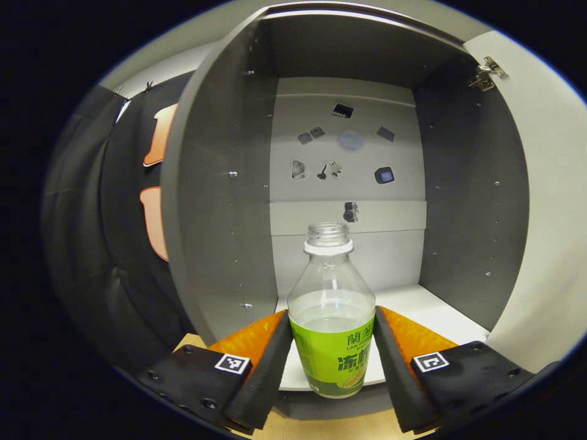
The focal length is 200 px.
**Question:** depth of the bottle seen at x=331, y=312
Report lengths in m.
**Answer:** Looks like 0.104 meters.

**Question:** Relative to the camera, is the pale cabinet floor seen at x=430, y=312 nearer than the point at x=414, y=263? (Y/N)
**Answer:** Y

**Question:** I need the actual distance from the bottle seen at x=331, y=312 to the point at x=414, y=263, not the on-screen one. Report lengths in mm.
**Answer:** Roughly 387 millimeters in a straight line.

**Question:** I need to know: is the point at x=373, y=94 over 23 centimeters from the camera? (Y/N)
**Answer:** Y

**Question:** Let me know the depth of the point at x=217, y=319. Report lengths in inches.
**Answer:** Approximately 5.6 inches.

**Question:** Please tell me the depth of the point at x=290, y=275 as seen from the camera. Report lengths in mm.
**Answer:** The camera is 413 millimeters from the point at x=290, y=275.

